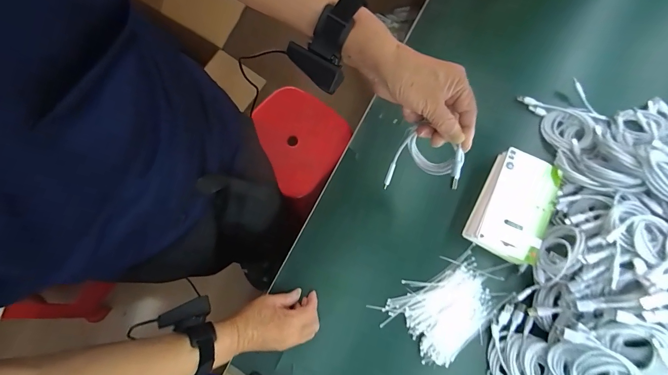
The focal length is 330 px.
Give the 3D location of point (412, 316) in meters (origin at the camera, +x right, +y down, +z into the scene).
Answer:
(0.133, 0.218, 0.562)

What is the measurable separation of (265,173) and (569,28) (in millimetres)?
936

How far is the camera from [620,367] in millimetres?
439

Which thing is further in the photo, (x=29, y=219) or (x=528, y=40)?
(x=528, y=40)

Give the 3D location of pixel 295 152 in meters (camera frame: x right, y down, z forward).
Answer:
(-0.112, -0.100, 0.958)

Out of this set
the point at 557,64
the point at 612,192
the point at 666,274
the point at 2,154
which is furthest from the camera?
the point at 557,64

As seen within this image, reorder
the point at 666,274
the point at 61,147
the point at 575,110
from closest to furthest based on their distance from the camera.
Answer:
1. the point at 61,147
2. the point at 666,274
3. the point at 575,110

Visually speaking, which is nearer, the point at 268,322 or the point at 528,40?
the point at 268,322

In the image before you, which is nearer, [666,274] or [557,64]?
[666,274]

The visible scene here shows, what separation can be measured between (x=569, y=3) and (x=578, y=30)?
0.075 m

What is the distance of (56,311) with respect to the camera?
101.4 cm

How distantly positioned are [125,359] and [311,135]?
70.4cm

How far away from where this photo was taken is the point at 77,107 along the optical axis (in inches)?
7.43

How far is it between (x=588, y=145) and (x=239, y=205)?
0.633 m

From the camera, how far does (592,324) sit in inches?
18.59

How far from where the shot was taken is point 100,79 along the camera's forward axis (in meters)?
0.194

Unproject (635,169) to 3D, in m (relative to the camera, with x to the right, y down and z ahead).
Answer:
(0.464, -0.028, 0.511)

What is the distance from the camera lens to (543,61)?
0.999m

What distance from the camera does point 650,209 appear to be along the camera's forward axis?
490 millimetres

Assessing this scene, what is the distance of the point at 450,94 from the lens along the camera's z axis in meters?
0.377

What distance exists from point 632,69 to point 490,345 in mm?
824

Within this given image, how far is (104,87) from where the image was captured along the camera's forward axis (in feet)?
0.658

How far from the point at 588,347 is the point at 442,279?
0.689 feet
